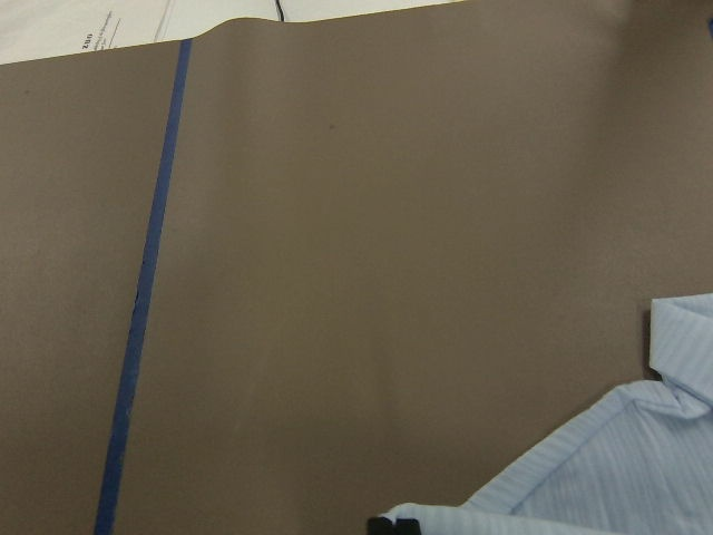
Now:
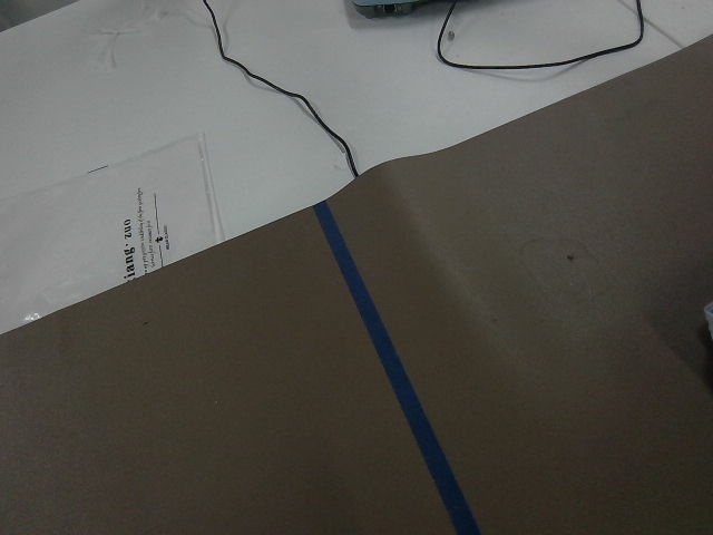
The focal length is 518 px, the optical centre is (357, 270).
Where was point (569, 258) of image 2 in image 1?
[333, 128]
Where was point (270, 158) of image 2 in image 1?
[221, 13]
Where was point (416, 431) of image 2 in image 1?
[152, 211]
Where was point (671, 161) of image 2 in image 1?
[461, 78]
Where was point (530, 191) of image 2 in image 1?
[342, 72]
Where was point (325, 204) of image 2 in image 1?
[191, 41]
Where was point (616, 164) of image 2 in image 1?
[419, 69]
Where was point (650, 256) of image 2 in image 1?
[390, 143]
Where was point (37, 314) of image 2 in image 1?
out of view
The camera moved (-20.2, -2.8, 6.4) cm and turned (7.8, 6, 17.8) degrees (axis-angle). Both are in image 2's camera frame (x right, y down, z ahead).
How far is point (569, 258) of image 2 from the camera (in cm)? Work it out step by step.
Same point in image 1: (333, 128)
Lens distortion: small
Without the rotation = (333, 128) rotated by (-7.8, -6, -17.8) degrees = (249, 221)
Parallax in x = 249 - 569 = -320 px
Pixels from centre = 249 - 357 = -108 px
Depth = (focal length * move right - pixels from centre * move ahead) / parallax = (518 * (-20.2) - (-108) * 6.4) / (-320) = (-10463.6 - (-691.2)) / (-320) = -9772.4 / (-320) = 30.5 cm
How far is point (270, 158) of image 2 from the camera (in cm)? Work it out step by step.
Same point in image 1: (221, 13)
Lens distortion: small
Without the rotation = (221, 13) rotated by (-7.8, -6, -17.8) degrees = (109, 147)
Parallax in x = 109 - 270 = -161 px
Pixels from centre = 109 - 357 = -248 px
Depth = (focal length * move right - pixels from centre * move ahead) / parallax = (518 * (-20.2) - (-248) * 6.4) / (-161) = (-10463.6 - (-1587.2)) / (-161) = -8876.4 / (-161) = 55.1 cm
